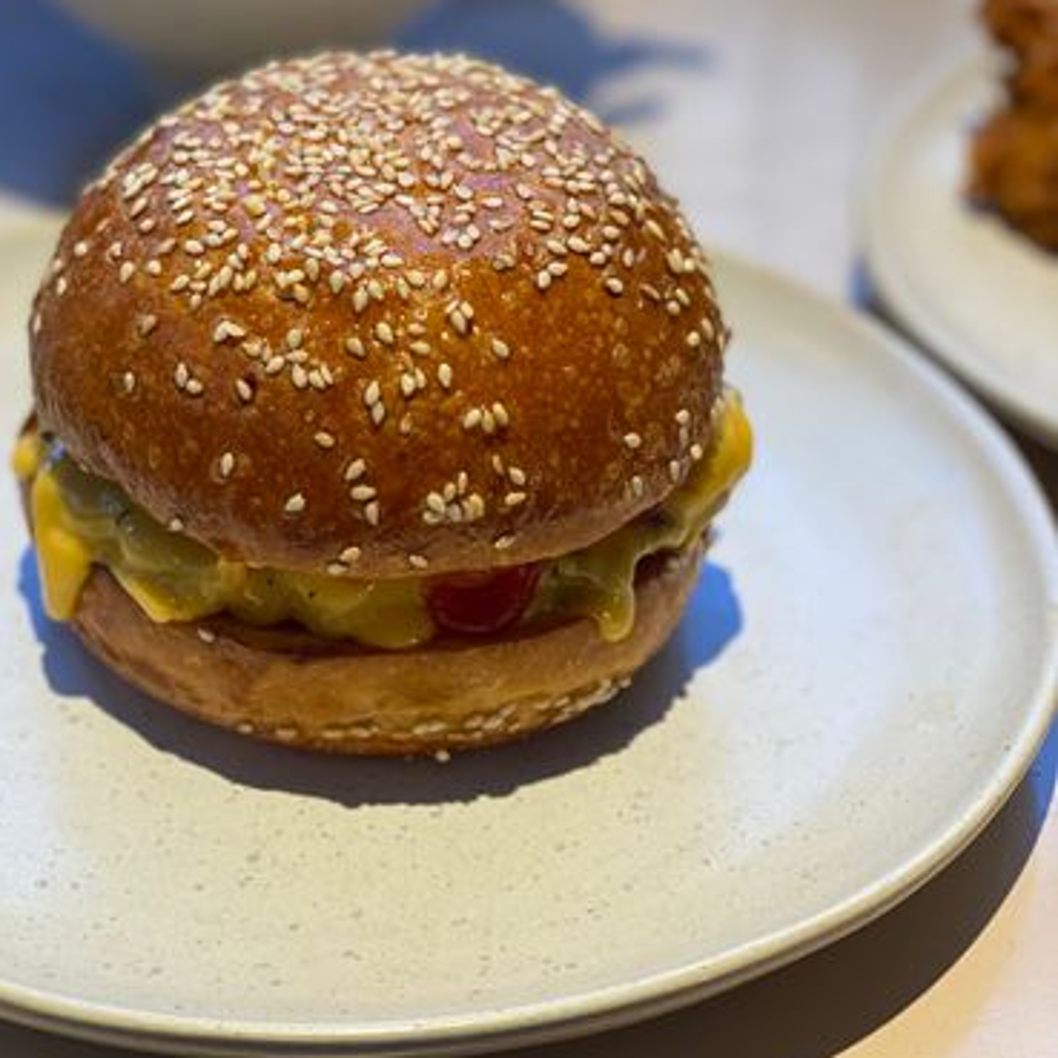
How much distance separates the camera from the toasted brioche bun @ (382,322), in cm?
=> 52.8
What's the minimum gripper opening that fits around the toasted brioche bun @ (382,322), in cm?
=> 11.3
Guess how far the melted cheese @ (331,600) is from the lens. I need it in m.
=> 0.535
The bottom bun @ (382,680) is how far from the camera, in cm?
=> 53.1
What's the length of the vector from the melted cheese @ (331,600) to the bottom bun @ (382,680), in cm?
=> 1.6
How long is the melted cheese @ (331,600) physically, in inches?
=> 4.4
